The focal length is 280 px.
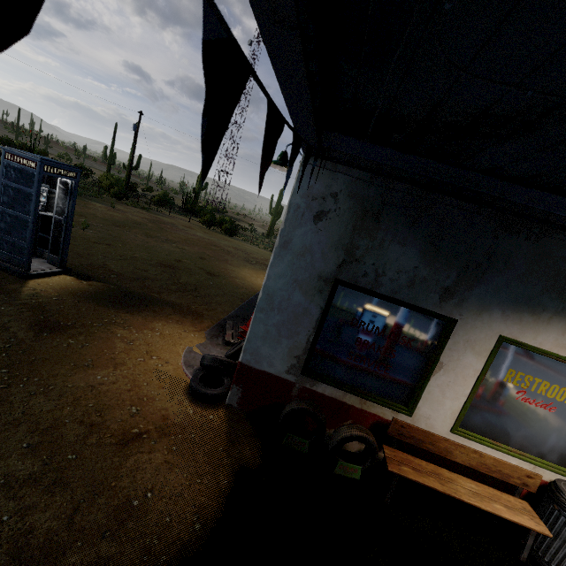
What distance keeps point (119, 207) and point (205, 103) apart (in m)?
26.9

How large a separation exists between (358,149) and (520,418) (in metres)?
4.31

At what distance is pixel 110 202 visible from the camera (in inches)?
965

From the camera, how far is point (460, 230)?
367 cm

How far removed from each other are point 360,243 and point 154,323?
4.92 m

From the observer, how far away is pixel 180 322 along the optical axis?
22.4ft

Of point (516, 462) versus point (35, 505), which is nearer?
point (35, 505)

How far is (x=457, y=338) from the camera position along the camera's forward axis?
3.89 meters

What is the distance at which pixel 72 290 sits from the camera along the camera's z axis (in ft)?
22.1

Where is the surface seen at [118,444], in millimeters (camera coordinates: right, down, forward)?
(-1950, 1908, 3346)

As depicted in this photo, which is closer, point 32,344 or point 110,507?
point 110,507

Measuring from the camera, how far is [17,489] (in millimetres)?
2627

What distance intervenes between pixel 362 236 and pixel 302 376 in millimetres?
2277

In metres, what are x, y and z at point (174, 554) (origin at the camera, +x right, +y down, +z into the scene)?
(-1.00, 2.50, 2.61)

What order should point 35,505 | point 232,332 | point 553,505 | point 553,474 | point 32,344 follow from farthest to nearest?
point 232,332 → point 32,344 → point 553,474 → point 553,505 → point 35,505

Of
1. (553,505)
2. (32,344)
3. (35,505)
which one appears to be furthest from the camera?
(32,344)

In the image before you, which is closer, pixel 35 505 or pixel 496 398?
pixel 35 505

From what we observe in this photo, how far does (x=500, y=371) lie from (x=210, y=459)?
407 cm

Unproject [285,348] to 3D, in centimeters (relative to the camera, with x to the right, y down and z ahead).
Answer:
(3, 100, 434)

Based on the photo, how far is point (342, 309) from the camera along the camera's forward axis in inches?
163

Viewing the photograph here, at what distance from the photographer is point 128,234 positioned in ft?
47.0

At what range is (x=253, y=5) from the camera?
1373 millimetres

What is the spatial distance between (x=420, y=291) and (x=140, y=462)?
13.3 feet
